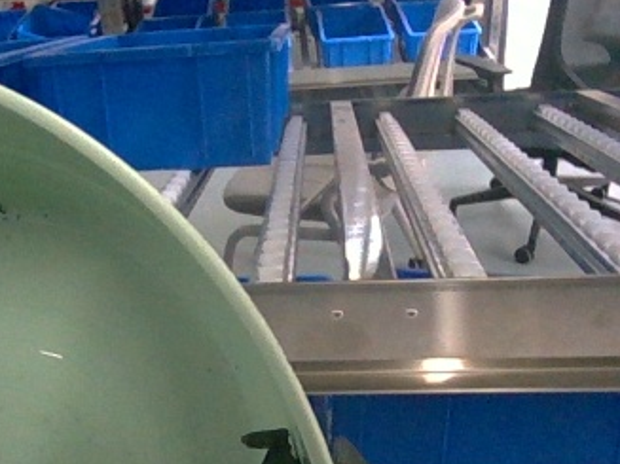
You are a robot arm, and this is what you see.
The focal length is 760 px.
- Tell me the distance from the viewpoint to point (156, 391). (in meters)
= 0.108
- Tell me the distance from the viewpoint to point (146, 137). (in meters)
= 1.078
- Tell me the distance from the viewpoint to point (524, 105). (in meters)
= 1.463
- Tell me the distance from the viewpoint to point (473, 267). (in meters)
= 0.691
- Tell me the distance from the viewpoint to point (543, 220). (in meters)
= 0.932
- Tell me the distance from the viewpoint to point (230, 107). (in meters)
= 1.061
